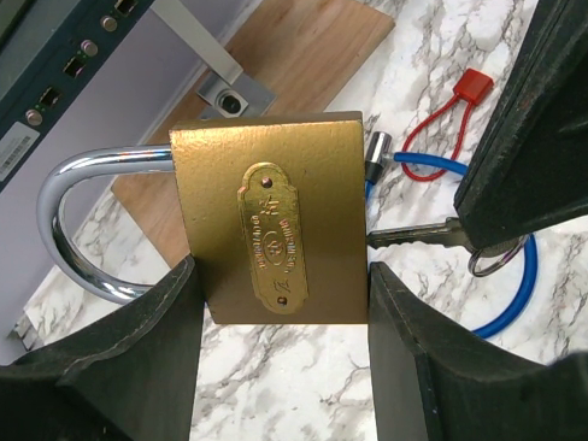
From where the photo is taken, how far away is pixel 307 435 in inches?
19.72

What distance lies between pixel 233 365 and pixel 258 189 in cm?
48.5

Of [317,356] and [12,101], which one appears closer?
[12,101]

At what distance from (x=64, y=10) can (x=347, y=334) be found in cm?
39.7

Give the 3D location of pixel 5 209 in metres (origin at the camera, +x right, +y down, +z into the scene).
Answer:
(-0.416, -0.017, 0.690)

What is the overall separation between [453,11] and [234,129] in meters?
0.558

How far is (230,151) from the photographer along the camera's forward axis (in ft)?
0.398

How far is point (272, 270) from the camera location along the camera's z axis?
0.135m

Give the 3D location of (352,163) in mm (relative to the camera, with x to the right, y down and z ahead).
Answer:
(15, -14, 119)

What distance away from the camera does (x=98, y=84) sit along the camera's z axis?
0.686 m

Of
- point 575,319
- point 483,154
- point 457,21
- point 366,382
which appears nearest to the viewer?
point 483,154

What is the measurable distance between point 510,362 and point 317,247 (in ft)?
0.219

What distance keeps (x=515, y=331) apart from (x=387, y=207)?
0.186 metres

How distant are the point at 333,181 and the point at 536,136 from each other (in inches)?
1.96

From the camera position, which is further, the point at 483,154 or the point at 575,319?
the point at 575,319

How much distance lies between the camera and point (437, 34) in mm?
576

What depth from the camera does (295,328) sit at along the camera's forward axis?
0.546 metres

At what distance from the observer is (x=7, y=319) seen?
0.787 metres

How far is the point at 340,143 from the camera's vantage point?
117 mm

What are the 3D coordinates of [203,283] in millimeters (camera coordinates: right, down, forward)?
(-23, 16, 123)

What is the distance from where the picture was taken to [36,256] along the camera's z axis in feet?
2.508

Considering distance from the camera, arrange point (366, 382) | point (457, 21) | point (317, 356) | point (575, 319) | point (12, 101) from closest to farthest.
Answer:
point (12, 101) < point (575, 319) < point (366, 382) < point (317, 356) < point (457, 21)
